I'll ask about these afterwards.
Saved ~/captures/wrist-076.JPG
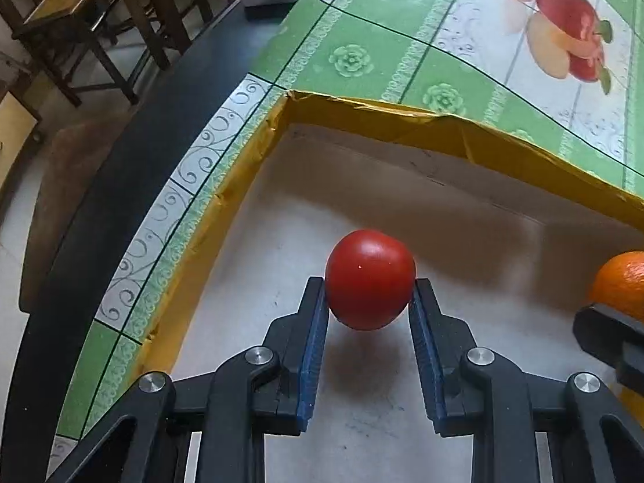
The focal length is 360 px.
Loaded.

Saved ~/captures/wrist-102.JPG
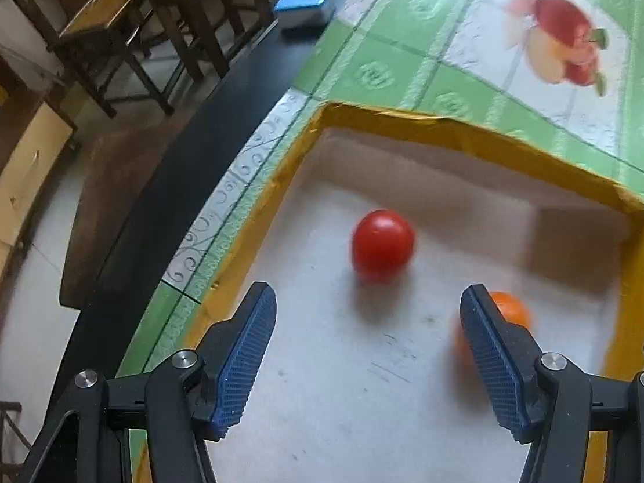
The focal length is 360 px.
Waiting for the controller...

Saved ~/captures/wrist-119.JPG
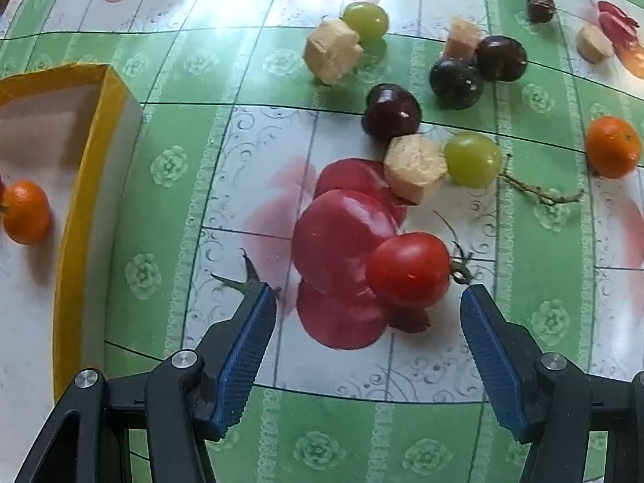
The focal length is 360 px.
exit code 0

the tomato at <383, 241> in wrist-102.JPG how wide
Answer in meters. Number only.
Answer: 0.029
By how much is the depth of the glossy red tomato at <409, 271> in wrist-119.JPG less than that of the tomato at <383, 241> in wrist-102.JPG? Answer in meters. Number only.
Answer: 0.022
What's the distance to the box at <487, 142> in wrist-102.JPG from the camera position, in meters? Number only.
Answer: 0.160
